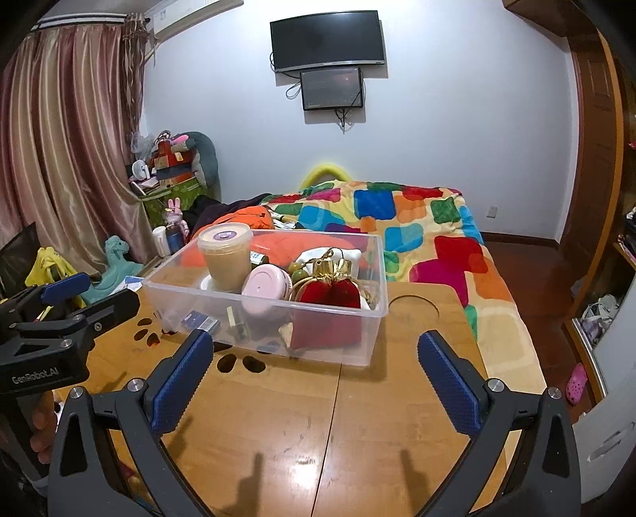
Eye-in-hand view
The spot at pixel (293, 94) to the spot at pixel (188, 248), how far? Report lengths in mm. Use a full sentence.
Measured in 3D, the distance from the spot at pixel (293, 94) to the spot at pixel (188, 248) is 1595 millimeters.
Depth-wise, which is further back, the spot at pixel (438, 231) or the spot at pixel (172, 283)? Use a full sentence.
Out of the spot at pixel (438, 231) and the spot at pixel (172, 283), the one further from the camera is the spot at pixel (438, 231).
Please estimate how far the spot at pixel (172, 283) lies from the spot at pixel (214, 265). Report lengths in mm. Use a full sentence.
From the spot at pixel (172, 283) to the spot at pixel (214, 265) it is 70 millimeters.
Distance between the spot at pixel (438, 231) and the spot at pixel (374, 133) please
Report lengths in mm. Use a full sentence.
The spot at pixel (438, 231) and the spot at pixel (374, 133) are 1135 millimeters apart.
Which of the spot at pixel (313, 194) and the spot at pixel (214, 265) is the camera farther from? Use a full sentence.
Checking the spot at pixel (313, 194) against the spot at pixel (214, 265), the farther from the camera turns out to be the spot at pixel (313, 194).
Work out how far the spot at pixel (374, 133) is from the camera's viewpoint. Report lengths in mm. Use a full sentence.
The distance from the camera to the spot at pixel (374, 133) is 1465 millimeters.
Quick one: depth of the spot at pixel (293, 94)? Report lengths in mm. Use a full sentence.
Seen from the camera, the spot at pixel (293, 94) lies at a depth of 1404 millimeters.
